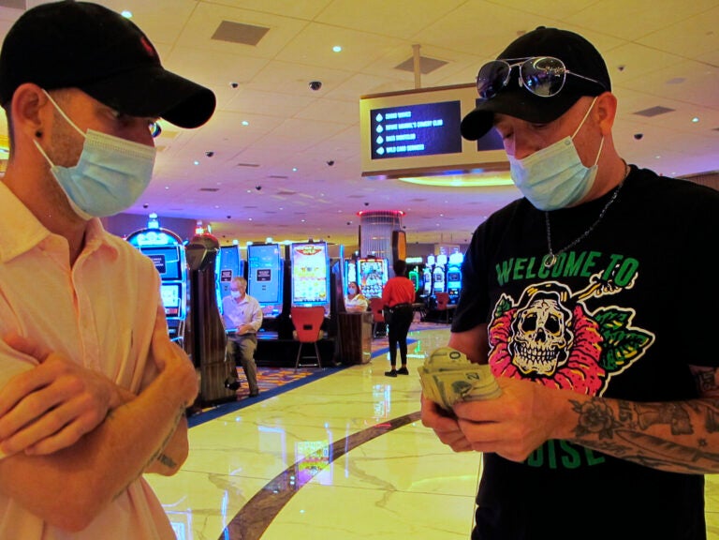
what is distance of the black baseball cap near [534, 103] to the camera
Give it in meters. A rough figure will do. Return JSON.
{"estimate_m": 1.11}
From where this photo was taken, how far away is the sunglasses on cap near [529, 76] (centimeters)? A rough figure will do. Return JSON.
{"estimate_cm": 111}
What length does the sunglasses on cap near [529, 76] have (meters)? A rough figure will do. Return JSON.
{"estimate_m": 0.17}
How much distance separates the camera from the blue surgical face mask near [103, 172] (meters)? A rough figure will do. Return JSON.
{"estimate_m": 0.98}
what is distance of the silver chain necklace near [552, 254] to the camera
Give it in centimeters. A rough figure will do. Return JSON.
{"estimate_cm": 112}
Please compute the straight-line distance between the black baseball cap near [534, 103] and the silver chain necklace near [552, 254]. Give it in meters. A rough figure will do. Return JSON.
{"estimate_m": 0.21}
